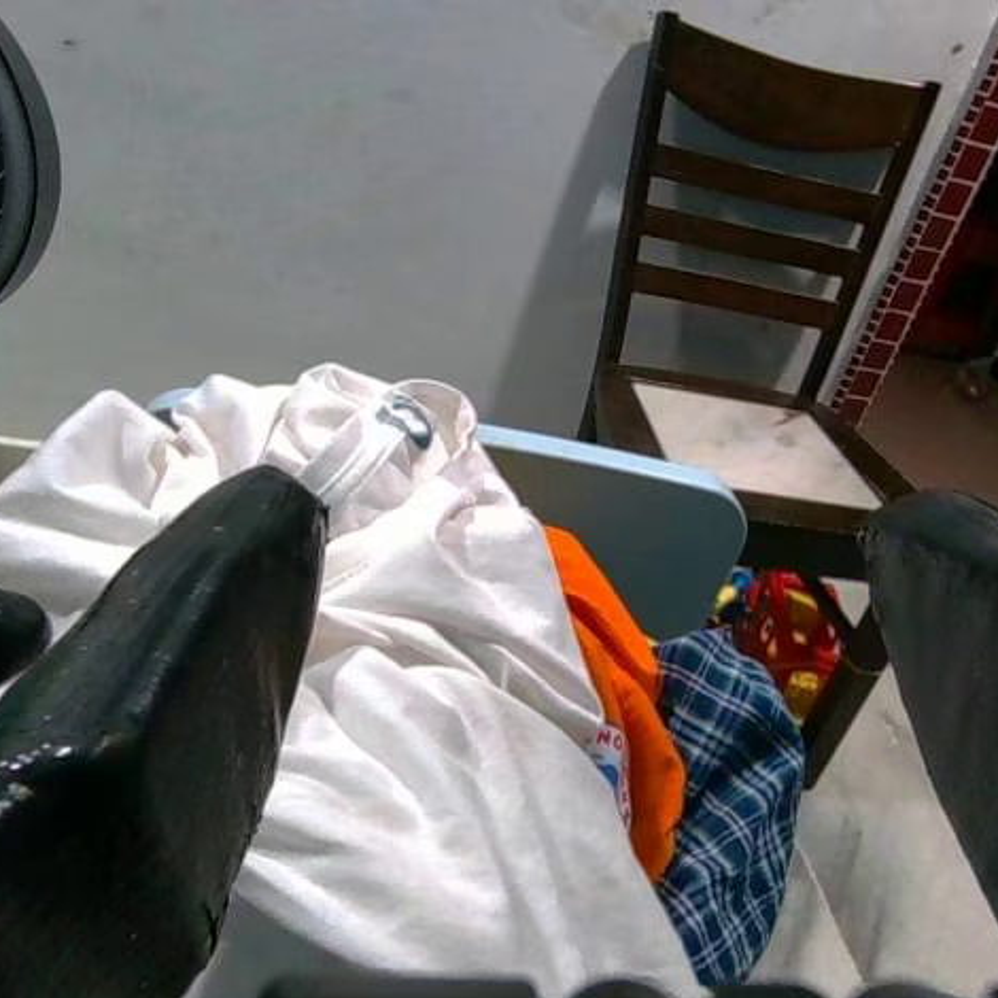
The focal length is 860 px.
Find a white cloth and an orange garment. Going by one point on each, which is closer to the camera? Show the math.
White cloth: pixel (440, 833), depth ≈ 22.5 cm
Orange garment: pixel (616, 648), depth ≈ 39.1 cm
Compare the depths: 22.5 < 39.1
Closer to the camera: white cloth
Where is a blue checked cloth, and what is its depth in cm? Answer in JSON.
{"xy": [733, 731], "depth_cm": 38.3}
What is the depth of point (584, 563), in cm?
43.9
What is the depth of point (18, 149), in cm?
51.3
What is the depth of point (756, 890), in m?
0.361
